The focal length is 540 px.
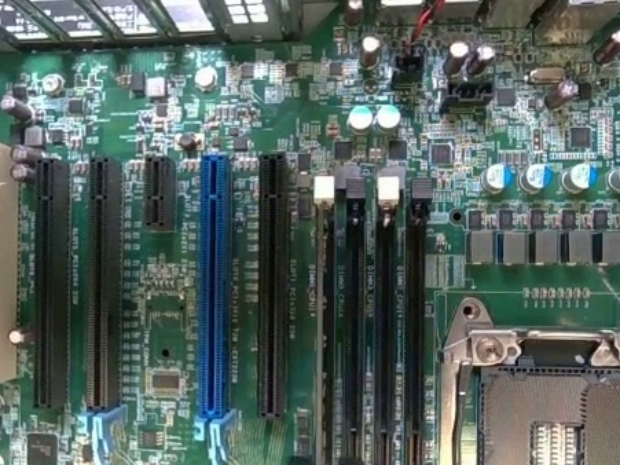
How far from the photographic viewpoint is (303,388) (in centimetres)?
18.8

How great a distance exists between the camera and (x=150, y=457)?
7.47 inches

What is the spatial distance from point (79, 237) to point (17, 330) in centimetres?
4.0

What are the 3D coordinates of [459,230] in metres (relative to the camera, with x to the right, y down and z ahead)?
(0.051, 0.000, 0.190)

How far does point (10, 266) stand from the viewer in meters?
0.193

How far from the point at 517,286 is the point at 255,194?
0.316 ft

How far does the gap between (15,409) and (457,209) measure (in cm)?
17.8

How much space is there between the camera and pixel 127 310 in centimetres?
19.5

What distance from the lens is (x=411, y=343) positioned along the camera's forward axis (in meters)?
0.184

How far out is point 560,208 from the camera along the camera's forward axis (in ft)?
0.617

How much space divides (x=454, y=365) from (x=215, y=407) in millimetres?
83

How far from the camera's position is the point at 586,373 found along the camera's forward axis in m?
0.181

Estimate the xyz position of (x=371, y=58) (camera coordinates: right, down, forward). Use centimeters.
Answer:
(2.1, -5.9, 19.0)

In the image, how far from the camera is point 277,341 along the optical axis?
0.608 feet

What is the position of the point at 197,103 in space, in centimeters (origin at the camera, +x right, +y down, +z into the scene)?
(-4.1, -4.7, 19.9)

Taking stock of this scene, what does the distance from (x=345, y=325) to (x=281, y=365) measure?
0.087ft

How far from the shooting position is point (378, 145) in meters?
0.194
